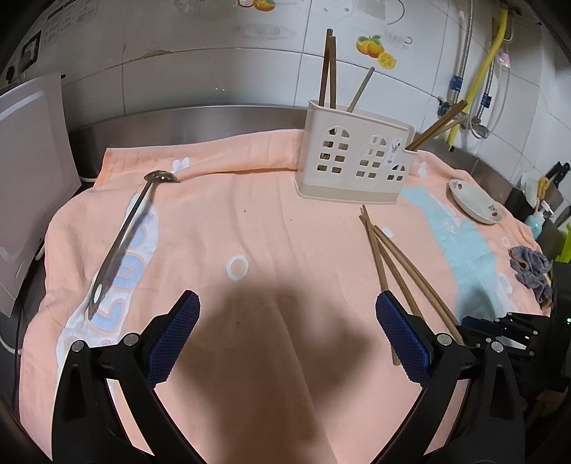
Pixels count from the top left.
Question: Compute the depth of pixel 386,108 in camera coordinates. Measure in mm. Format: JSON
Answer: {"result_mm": 391}

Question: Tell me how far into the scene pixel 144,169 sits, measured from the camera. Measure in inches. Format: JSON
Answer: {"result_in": 12.9}

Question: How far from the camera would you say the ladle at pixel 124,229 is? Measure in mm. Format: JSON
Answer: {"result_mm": 215}

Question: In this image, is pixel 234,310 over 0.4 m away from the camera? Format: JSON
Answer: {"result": false}

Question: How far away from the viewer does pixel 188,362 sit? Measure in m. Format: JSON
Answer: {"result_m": 0.139}

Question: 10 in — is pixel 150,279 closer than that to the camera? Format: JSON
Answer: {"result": true}

